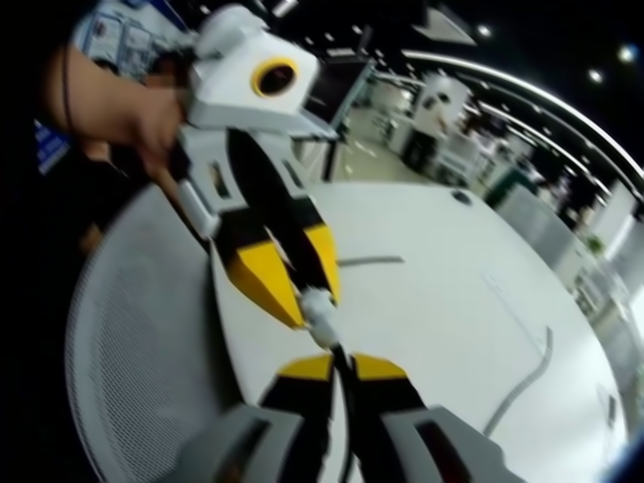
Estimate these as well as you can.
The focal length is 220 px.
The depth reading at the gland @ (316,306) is eleven centimetres.
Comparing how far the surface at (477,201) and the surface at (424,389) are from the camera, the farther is the surface at (477,201).
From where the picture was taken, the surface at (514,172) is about one hundred sixty-nine centimetres away.
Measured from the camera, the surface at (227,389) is twenty-two centimetres away.
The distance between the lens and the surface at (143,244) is twenty-one centimetres.
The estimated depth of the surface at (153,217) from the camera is twenty-three centimetres.
